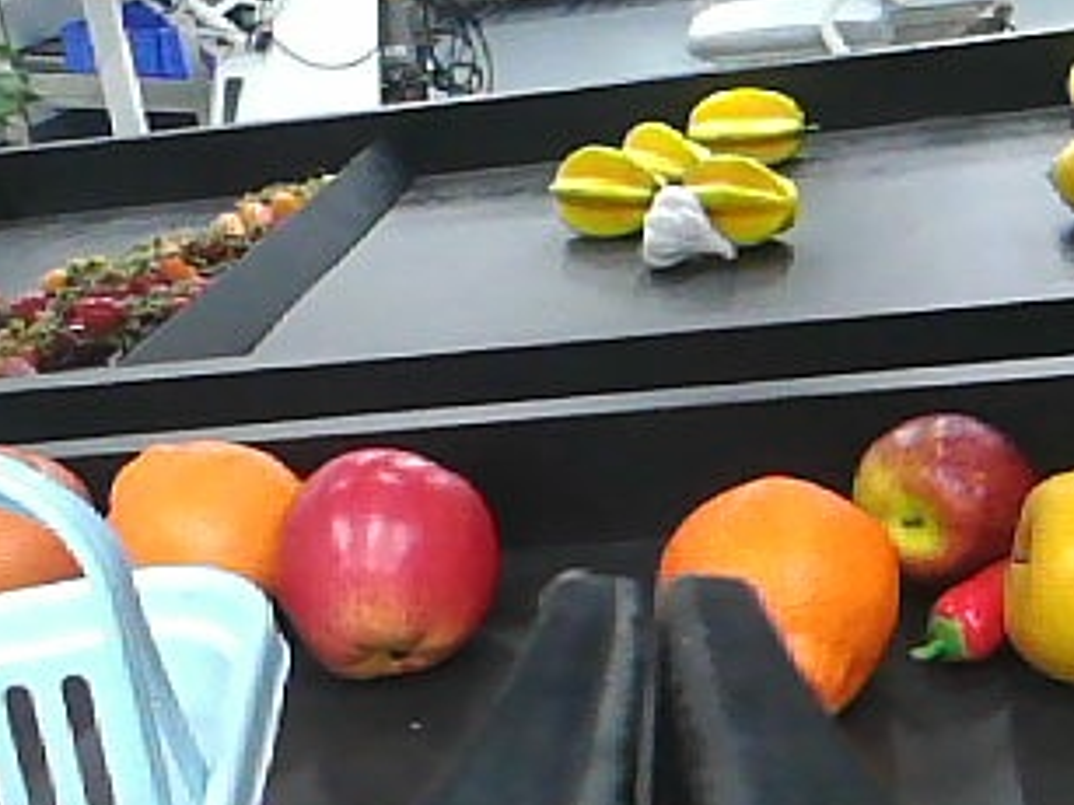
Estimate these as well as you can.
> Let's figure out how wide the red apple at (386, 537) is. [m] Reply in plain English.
The true width of the red apple at (386, 537) is 0.091 metres.
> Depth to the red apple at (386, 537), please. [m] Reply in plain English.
The distance between the lens and the red apple at (386, 537) is 0.714 metres.
